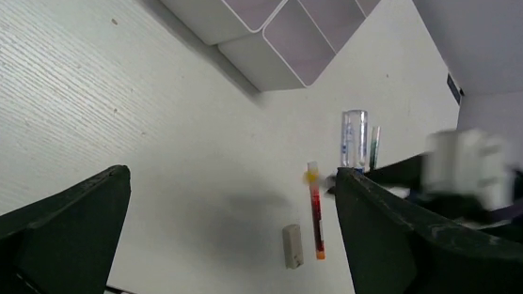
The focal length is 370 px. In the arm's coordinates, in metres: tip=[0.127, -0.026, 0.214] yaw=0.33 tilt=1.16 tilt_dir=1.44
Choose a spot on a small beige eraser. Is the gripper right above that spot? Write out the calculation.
Small beige eraser: pixel (292, 232)
Spot straight below the gripper: (56, 167)
Gap right in the picture ≈ 0.283 m
Gap up in the picture ≈ -0.087 m
Picture right, in the arm's axes = (cos(yaw), sin(yaw)) = (cos(0.33), sin(0.33)) = (0.946, 0.324)
Picture up, in the arm's axes = (-sin(yaw), cos(yaw)) = (-0.324, 0.946)
Move = gap right × picture right + gap up × picture up = 0.283 × (0.946, 0.324) + (-0.087) × (-0.324, 0.946) = (0.296, 0.009) m
Goal = tip + move = (0.127, -0.026) + (0.296, 0.009) = (0.423, -0.017) m
Length of the move = √(0.296² + 0.009²) = 0.296 m
Lined up (within 0.02 m)? 0.296 ≥ 0.02, so no
